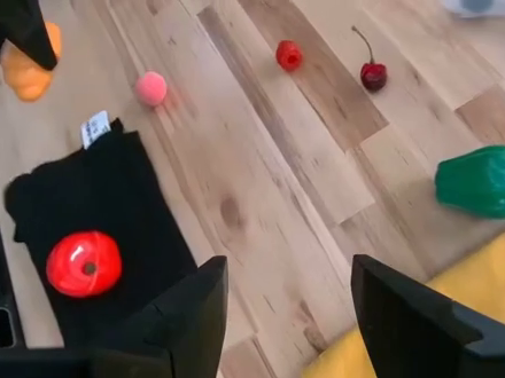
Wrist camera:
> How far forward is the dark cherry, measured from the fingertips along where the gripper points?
about 22.9 cm
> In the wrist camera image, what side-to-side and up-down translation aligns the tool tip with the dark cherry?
8.2 cm right, 5.1 cm up
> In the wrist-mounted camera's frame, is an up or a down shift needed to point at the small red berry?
up
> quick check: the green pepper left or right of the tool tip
right
